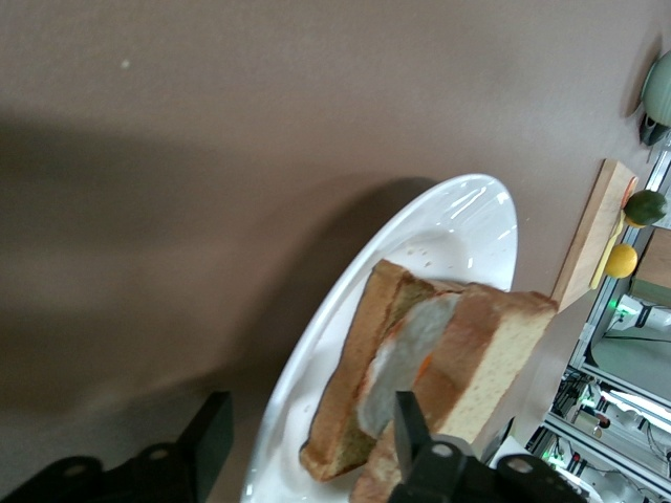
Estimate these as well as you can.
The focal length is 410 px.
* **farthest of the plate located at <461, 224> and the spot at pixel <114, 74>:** the plate located at <461, 224>
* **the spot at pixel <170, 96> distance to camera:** 104 mm
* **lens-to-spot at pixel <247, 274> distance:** 145 mm
